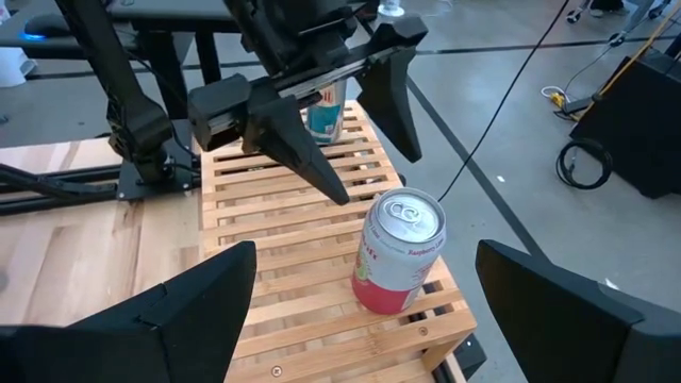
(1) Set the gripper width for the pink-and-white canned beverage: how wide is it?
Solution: About 2.4 inches
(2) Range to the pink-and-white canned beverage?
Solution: About 10.3 inches
